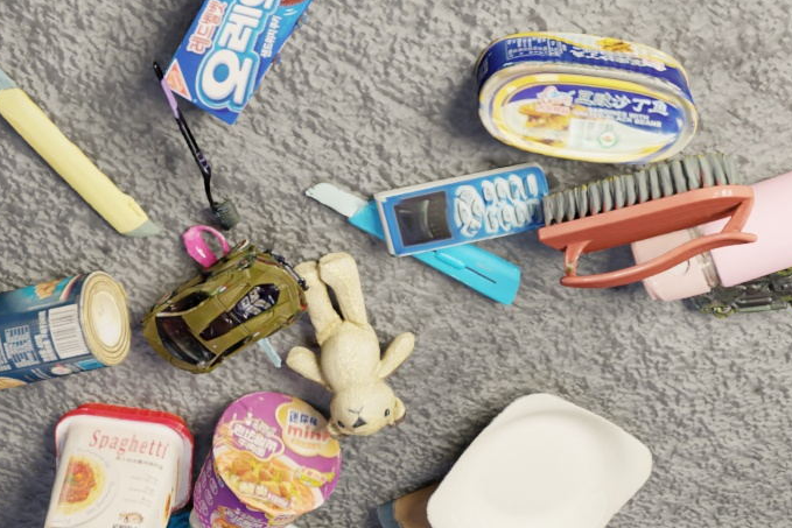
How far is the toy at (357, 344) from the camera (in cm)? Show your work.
Opposite edges: (295, 266), (399, 422)
Physical size parallel to the image plane ≈ 14.7 cm
Size in pixels = √((399 − 295)² + (422 − 266)²) = 187 px
Focal length ≈ 1070 px
Depth = focal length × physical size ÷ size in pixels = 1070 × 14.7 ÷ 187 = 84.1 cm
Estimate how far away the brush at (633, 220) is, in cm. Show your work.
Opposite edges: (548, 245), (751, 188)
Physical size parallel to the image plane ≈ 14.4 cm
Size in pixels = √((751 − 548)² + (245 − 188)²) = 211 px
Depth = focal length × physical size ÷ size in pixels = 1070 × 14.4 ÷ 211 = 73.0 cm
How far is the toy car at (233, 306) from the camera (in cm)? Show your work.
Opposite edges: (162, 357), (290, 266)
Physical size parallel to the image plane ≈ 11.9 cm
Size in pixels = √((290 − 162)² + (357 − 266)²) = 157 px
Depth = focal length × physical size ÷ size in pixels = 1070 × 11.9 ÷ 157 = 81.1 cm
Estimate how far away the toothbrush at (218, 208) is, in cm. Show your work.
Opposite edges: (153, 65), (234, 228)
Physical size parallel to the image plane ≈ 12.4 cm
Size in pixels = √((234 − 153)² + (228 − 65)²) = 182 px
Depth = focal length × physical size ÷ size in pixels = 1070 × 12.4 ÷ 182 = 72.9 cm
